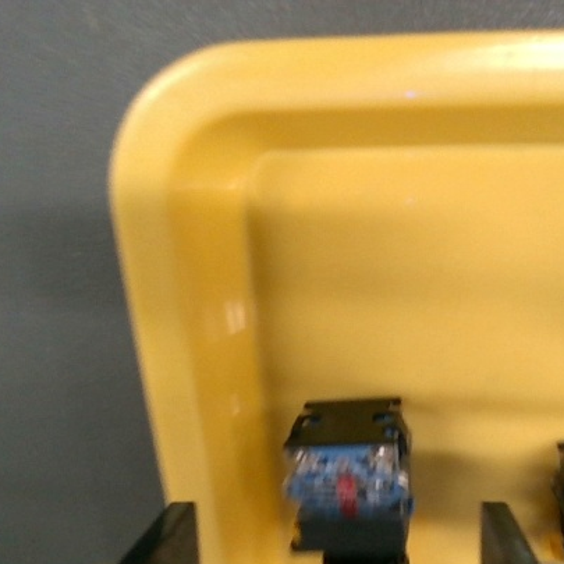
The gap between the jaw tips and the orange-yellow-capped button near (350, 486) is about 2 cm.
